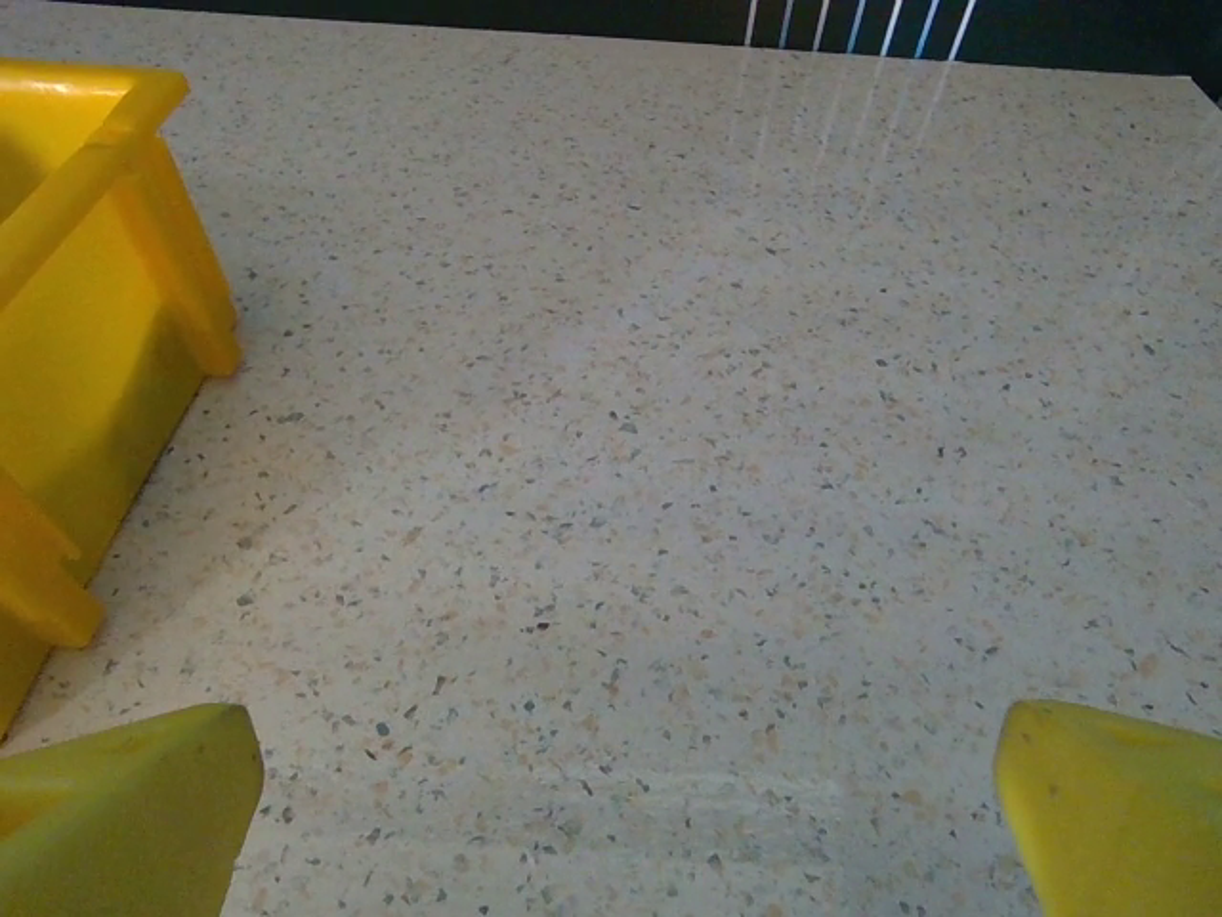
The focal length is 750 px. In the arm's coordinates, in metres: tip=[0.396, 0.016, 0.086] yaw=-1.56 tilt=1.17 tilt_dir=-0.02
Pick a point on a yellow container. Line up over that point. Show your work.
Yellow container: pixel (96, 363)
Where the gripper would land: (602, 880)
Offset right in the image ~ -0.123 m
Offset up in the image ~ 0.100 m
Image right, in the arm's axes = (cos(yaw), sin(yaw)) = (cos(-1.56), sin(-1.56)) = (0.011, -1.000)
Image up, in the arm's axes = (-sin(yaw), cos(yaw)) = (1.000, 0.011)
Move = offset right * image right + offset up * image up = -0.123 * (0.011, -1.000) + 0.100 * (1.000, 0.011) = (0.099, 0.124) m
New position = tip + move = (0.396, 0.016) + (0.099, 0.124) = (0.495, 0.140) m
Length of the move = sqrt(0.099**2 + 0.124**2) = 0.159 m
Lined up already (within 0.02 m)? 0.159 >= 0.02, so no
